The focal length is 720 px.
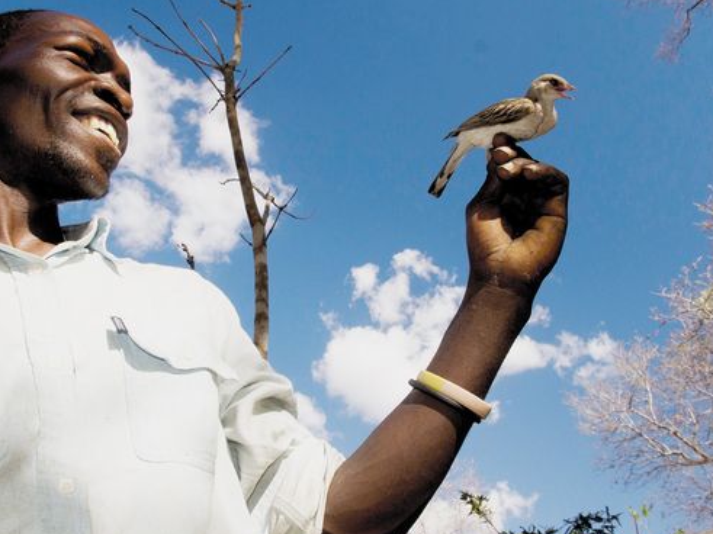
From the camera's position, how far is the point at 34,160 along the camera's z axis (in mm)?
1538

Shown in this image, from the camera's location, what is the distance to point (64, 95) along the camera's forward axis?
160 centimetres

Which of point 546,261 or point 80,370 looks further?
point 546,261

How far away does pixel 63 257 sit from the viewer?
132 centimetres

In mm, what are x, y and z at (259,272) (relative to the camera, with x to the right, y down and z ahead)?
(-554, 29, 4043)

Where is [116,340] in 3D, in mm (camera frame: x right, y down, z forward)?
(-403, 123, 1183)

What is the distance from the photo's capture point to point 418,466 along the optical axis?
124 centimetres

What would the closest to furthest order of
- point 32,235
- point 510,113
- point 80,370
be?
point 80,370 < point 32,235 < point 510,113

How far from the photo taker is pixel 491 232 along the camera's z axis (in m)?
1.43

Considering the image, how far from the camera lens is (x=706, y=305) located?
15.8 m

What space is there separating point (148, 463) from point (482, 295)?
2.23 feet

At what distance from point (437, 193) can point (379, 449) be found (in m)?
2.43

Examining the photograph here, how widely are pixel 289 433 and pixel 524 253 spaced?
1.85 ft

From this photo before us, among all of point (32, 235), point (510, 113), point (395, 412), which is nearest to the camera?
point (395, 412)

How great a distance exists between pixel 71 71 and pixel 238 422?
36.6 inches

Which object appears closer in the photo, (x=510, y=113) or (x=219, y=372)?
(x=219, y=372)

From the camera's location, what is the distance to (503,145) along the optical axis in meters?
1.53

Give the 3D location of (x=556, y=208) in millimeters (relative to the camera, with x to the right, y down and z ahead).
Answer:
(392, -115, 1424)

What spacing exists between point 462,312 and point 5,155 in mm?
1054

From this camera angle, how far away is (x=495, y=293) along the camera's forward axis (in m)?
1.36

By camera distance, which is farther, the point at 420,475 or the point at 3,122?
the point at 3,122

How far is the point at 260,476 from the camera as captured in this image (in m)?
1.31

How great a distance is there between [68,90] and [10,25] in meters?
0.39
